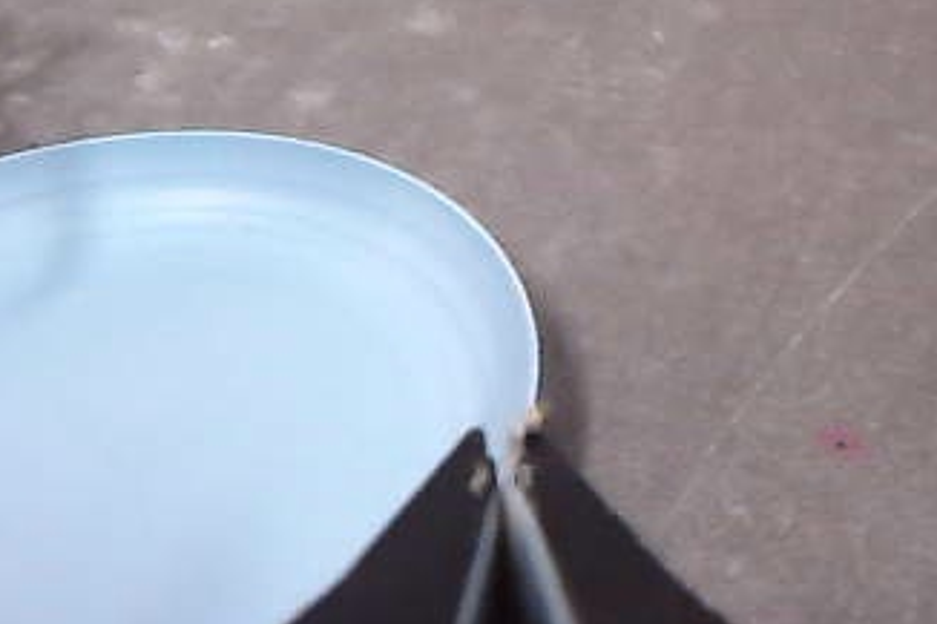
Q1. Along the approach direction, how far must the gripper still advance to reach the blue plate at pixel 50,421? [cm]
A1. approximately 15.3 centimeters

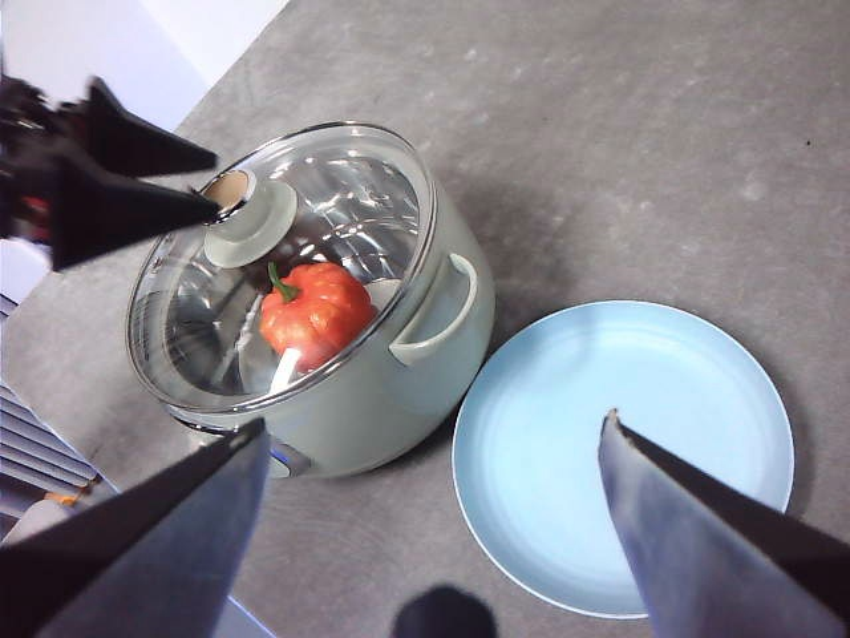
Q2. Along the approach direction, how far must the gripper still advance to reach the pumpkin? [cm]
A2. approximately 27.4 centimeters

